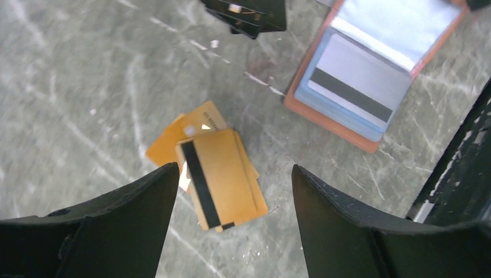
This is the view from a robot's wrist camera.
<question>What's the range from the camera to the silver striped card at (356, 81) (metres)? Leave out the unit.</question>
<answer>0.231</answer>
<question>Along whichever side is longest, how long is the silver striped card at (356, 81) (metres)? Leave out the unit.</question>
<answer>0.089</answer>
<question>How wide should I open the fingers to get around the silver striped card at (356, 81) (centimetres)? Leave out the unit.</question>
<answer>5.8</answer>
